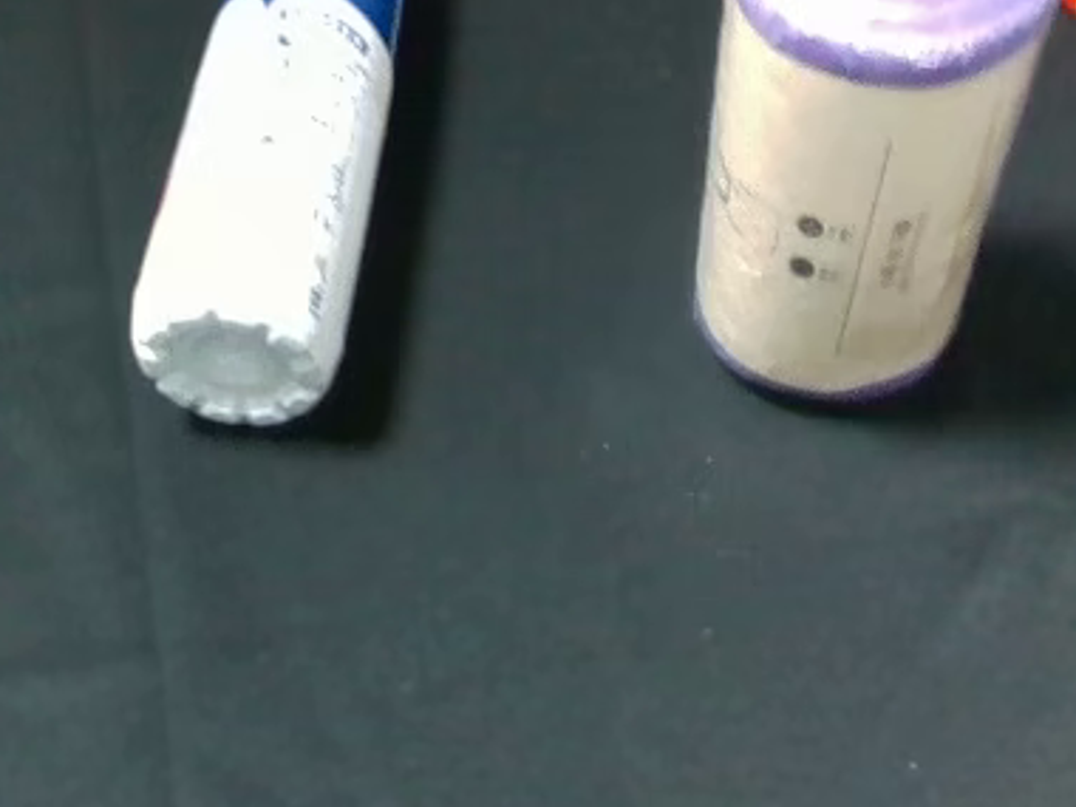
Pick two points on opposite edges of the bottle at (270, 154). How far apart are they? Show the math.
Actual span ≈ 5.0 cm
Edge pixels: (179, 136), (376, 176)
Span in the image = √((376 - 179)² + (176 - 136)²) = 201 px
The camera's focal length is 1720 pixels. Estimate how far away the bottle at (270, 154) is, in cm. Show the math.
Distance from the camera = focal length · actual span / span in the image = 1720 · 5.0 / 201 = 42.8 cm
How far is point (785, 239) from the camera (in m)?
0.382
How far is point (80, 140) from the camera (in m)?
0.493
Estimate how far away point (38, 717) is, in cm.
39.7
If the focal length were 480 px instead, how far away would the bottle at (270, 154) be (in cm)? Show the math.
Distance from the camera = focal length · actual span / span in the image = 480 · 5.0 / 201 = 11.9 cm
